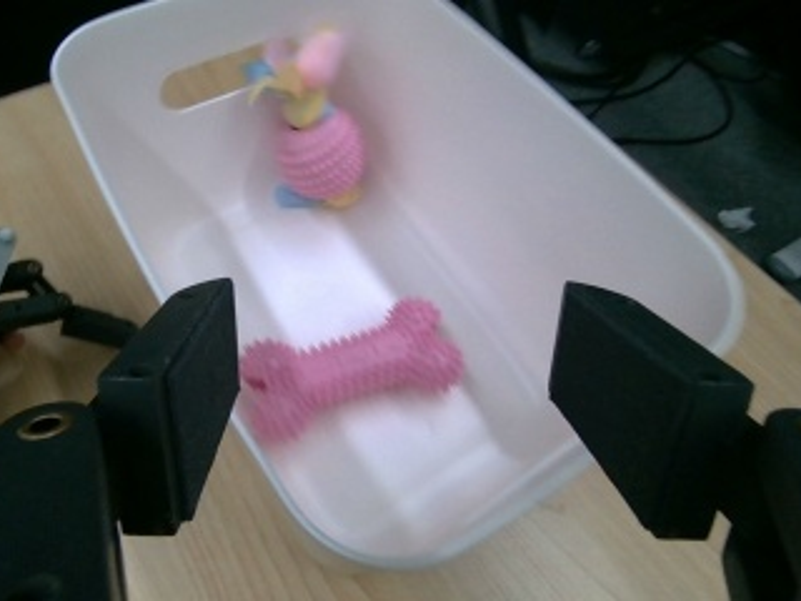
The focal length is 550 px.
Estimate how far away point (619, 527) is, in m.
0.29
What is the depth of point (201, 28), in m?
0.27
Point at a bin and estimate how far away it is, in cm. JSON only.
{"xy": [627, 211], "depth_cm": 22.5}
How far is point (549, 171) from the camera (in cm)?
25.2
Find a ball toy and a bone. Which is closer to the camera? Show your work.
Ball toy: at (319, 151), depth ≈ 33.1 cm
Bone: at (356, 369), depth ≈ 28.2 cm
Compare the depths: 28.2 < 33.1
Answer: bone
